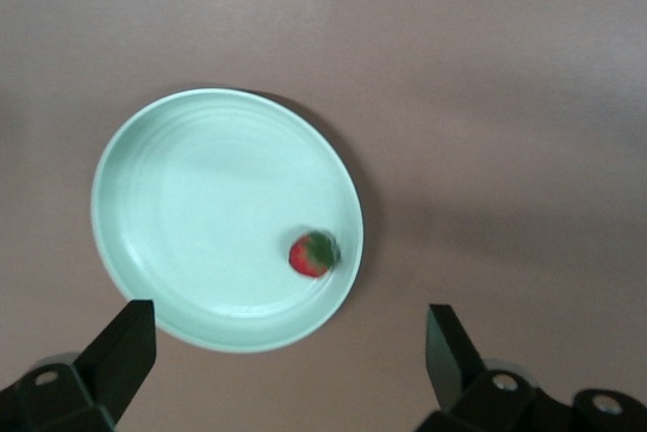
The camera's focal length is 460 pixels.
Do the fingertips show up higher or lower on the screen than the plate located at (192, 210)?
lower

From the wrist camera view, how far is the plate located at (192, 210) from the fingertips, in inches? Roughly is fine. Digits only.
8

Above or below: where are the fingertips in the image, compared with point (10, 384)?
above

